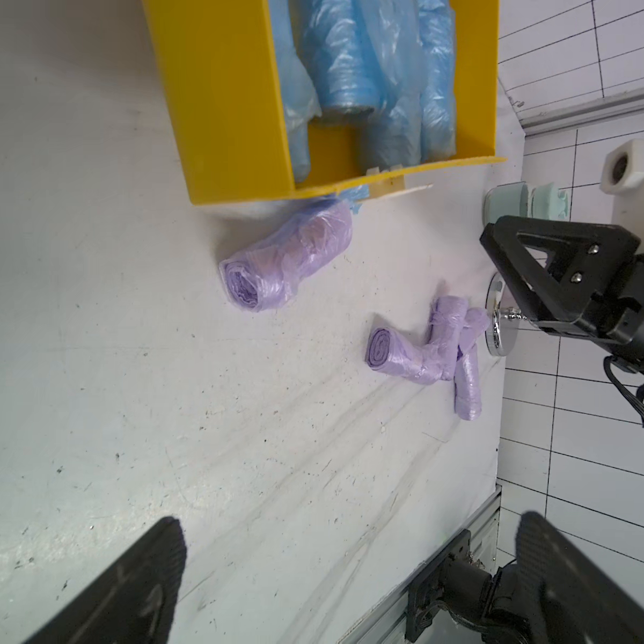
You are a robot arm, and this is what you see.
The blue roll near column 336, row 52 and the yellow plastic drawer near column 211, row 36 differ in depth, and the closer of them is the yellow plastic drawer.
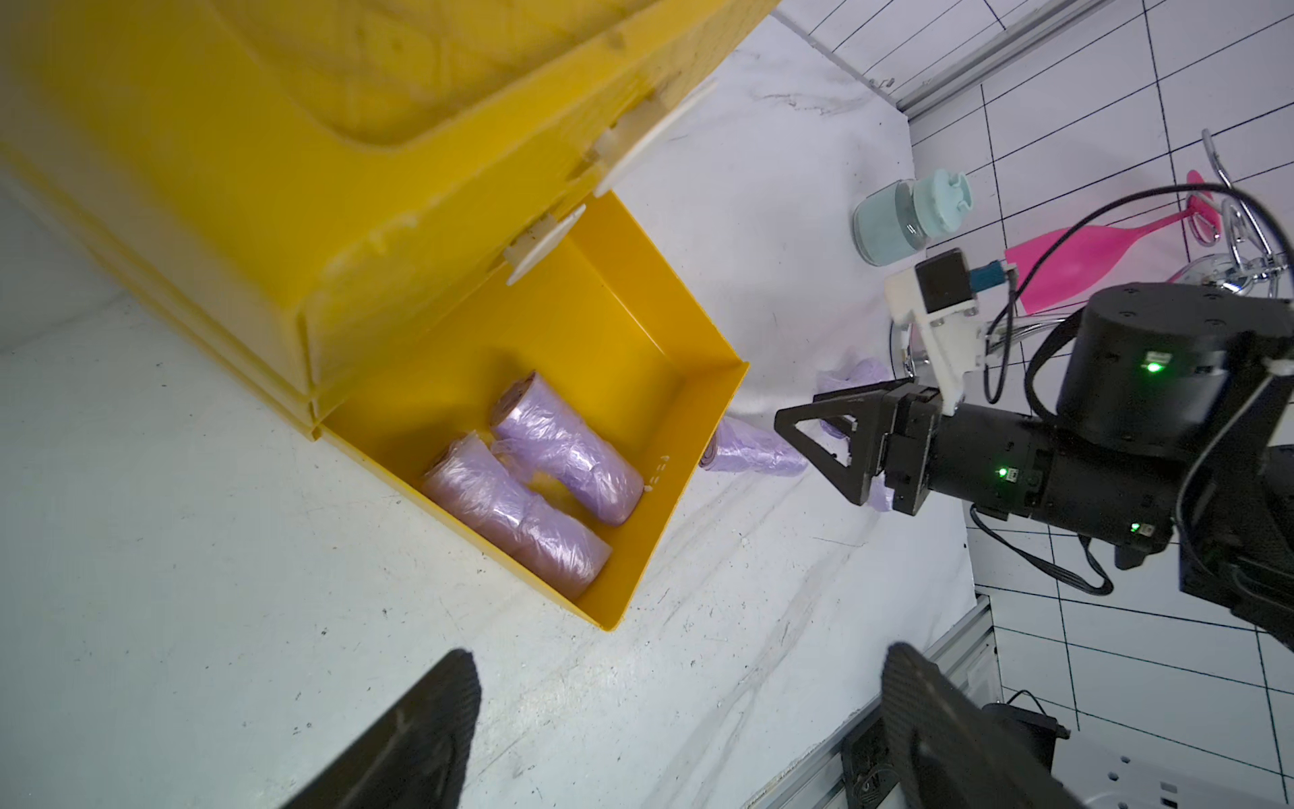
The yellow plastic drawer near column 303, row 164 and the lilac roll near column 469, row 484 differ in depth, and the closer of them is the yellow plastic drawer.
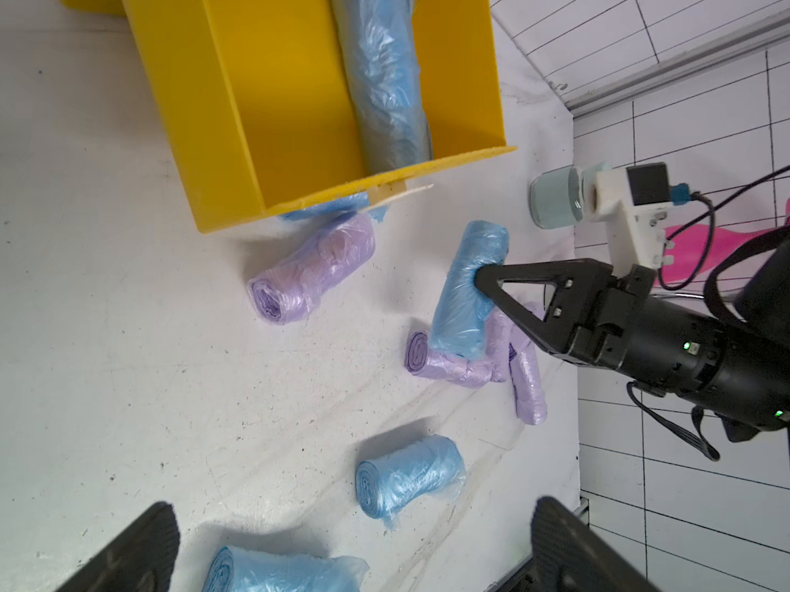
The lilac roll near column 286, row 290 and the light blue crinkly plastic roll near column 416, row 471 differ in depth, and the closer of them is the lilac roll.
